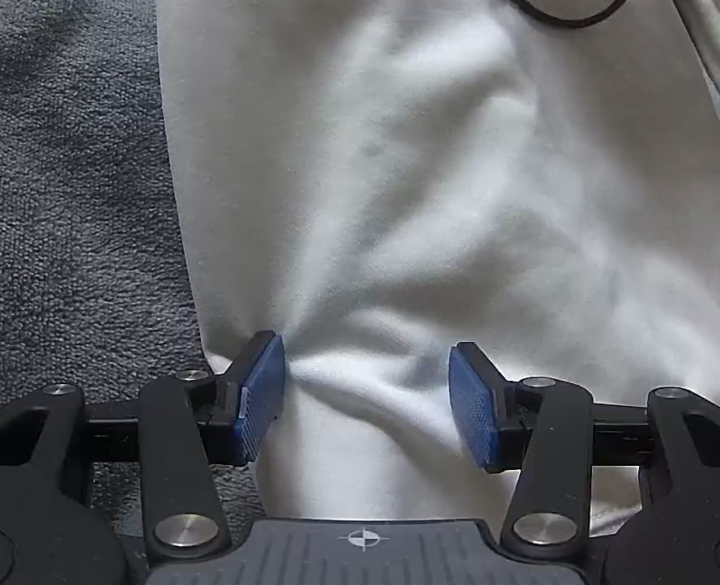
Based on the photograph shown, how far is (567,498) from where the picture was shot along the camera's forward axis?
6.9cm

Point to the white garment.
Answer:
[364, 67]

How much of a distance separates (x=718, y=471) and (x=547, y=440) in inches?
1.09

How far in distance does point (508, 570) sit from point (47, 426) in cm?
6.5

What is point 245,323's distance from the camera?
0.491 ft

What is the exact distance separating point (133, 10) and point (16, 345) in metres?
0.123

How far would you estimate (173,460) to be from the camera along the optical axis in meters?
0.081

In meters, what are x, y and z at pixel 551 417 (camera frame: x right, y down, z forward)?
(0.031, 0.021, 0.095)

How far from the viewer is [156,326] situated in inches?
6.93

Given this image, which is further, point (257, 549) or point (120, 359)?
point (120, 359)

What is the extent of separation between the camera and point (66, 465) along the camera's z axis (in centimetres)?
7.2

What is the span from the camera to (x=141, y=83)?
187 millimetres

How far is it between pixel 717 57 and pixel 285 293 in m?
0.334

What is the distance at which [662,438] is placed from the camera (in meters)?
0.083

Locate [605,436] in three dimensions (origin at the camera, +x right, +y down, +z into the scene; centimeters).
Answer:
(4.2, 2.6, 9.7)

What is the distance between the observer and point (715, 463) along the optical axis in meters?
0.078

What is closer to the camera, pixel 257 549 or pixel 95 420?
pixel 257 549

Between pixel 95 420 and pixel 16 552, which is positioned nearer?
pixel 16 552
